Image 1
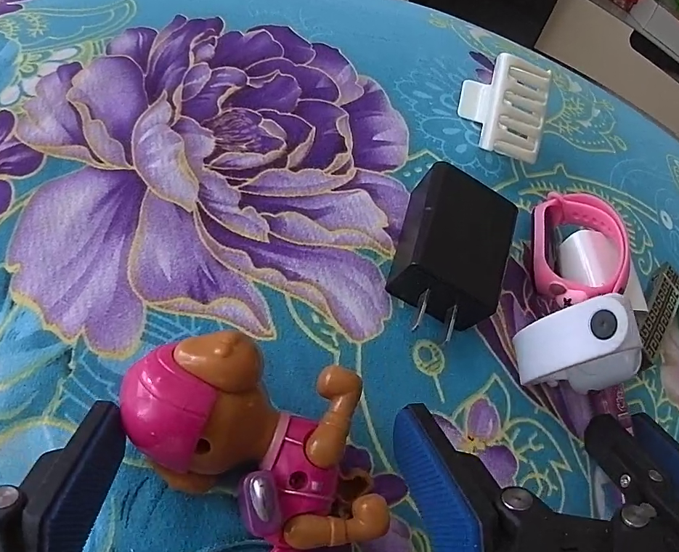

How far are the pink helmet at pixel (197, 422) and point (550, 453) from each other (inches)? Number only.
5.5
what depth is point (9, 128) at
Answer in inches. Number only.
6.2
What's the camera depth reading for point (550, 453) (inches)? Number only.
6.2
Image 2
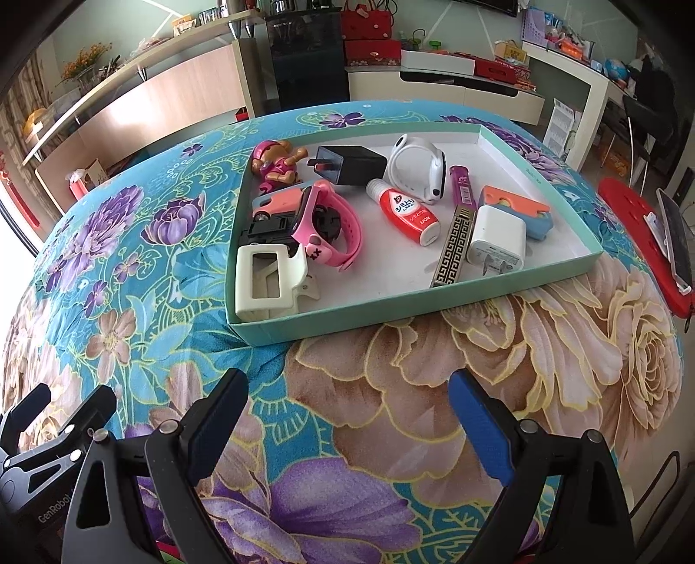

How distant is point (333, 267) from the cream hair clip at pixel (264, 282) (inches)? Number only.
2.0
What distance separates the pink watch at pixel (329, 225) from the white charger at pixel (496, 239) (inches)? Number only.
4.5
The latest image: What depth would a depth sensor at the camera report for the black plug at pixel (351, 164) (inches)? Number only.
7.8
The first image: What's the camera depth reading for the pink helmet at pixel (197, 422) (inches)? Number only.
3.9
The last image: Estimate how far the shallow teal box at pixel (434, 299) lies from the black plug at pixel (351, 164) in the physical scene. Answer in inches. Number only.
5.1
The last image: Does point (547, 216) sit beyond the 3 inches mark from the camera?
Yes.
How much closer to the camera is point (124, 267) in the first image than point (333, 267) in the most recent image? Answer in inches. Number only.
1.6
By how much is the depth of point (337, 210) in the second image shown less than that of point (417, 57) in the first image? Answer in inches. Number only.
2.8
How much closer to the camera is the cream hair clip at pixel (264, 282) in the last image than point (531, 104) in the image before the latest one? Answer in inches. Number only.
1.5
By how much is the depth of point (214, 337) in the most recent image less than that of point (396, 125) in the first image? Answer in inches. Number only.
2.2
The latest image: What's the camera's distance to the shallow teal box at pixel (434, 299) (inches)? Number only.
5.8
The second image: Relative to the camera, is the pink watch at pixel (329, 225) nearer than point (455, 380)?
No.
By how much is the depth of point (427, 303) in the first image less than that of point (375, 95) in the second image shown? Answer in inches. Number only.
34.7
